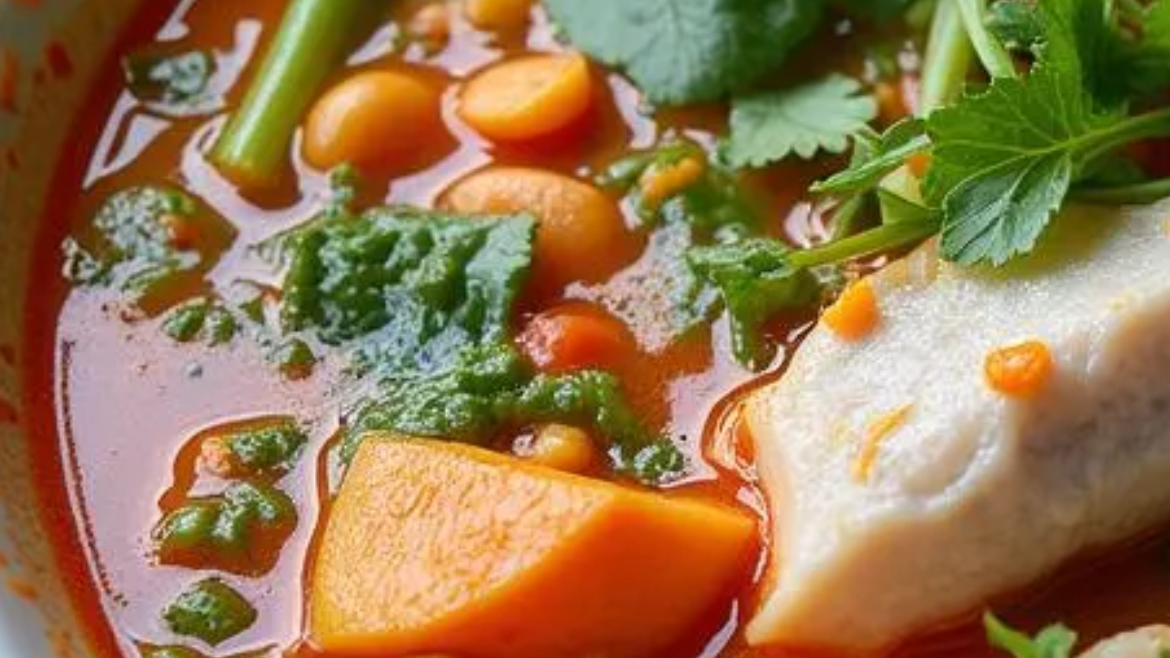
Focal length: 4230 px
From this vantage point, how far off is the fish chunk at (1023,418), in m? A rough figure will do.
Approximately 0.41 m.
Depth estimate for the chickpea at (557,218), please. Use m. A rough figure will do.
It's about 0.44 m away.
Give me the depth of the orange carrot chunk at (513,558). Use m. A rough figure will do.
Somewhere near 0.40 m.
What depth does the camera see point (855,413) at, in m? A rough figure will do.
Close to 0.42 m.
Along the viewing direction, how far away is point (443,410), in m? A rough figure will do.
0.42 m, roughly.
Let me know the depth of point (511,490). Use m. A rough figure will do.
The depth is 0.41 m.
